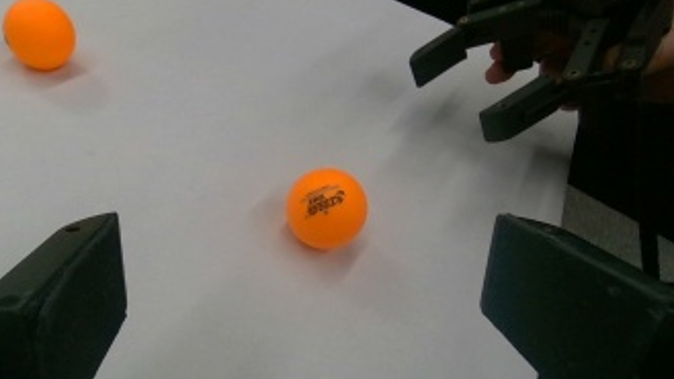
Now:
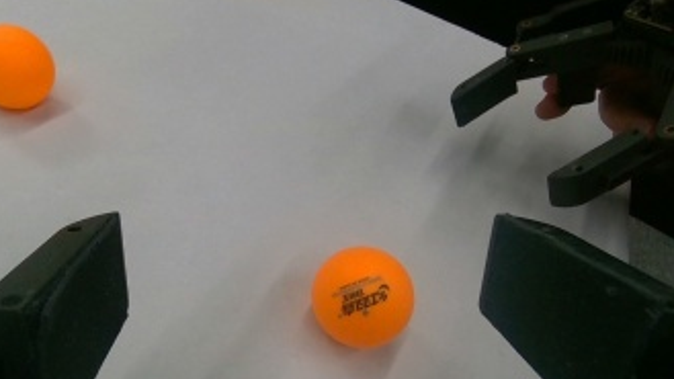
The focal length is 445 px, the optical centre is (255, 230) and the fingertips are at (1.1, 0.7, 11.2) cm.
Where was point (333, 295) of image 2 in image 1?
[301, 201]
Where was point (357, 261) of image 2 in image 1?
[321, 176]
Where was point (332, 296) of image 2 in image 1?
[300, 201]
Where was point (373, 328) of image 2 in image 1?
[333, 228]
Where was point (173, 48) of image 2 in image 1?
[175, 25]
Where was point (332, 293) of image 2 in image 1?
[300, 200]
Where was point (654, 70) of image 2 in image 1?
[570, 33]
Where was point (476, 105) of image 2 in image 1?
[431, 68]
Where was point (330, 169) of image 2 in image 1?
[307, 123]
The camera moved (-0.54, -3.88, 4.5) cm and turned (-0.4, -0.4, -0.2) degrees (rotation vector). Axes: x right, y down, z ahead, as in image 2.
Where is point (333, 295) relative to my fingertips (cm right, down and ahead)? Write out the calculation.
In image 1: (301, 201)
Lens distortion: small
Without the rotation = (301, 201) rotated by (0.4, 0.4, 0.2) degrees = (304, 198)
Parallax in y = 198 − 295 = -97 px
Pixels from centre = 198 − 230 = -32 px
Depth = (focal length × move down − pixels from centre × move ahead) / parallax = (445 × (-3.88) − (-32) × 4.5) / (-97) = (-1726.6 − (-144)) / (-97) = -1582.6 / (-97) = 16.3 cm
Right of the camera = (x − centre x) × depth / focal length = (333 − 255) × 16.3 / 445 = 2.9 cm
Down from the camera = (y − centre y) × depth / focal length = (295 − 230) × 16.3 / 445 = 2.4 cm
From the fingertips = (right, down, depth) − fingertips = (2.9, 2.4, 16.3) − (1.1, 0.7, 11.2) = (1.8, 1.7, 5.1) cm
Between the fingers? no
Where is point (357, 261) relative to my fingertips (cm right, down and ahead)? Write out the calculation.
In image 1: (321, 176)
Lens distortion: small
Without the rotation = (321, 176) rotated by (0.4, 0.4, 0.2) degrees = (324, 173)
Parallax in y = 173 − 261 = -88 px
Pixels from centre = 173 − 230 = -57 px
Depth = (focal length × move down − pixels from centre × move ahead) / parallax = (445 × (-3.88) − (-57) × 4.5) / (-88) = (-1726.6 − (-256.5)) / (-88) = -1470.1 / (-88) = 16.7 cm
Right of the camera = (x − centre x) × depth / focal length = (357 − 255) × 16.7 / 445 = 3.8 cm
Down from the camera = (y − centre y) × depth / focal length = (261 − 230) × 16.7 / 445 = 1.2 cm
From the fingertips = (right, down, depth) − fingertips = (3.8, 1.2, 16.7) − (1.1, 0.7, 11.2) = (2.7, 0.5, 5.5) cm
Between the fingers? no
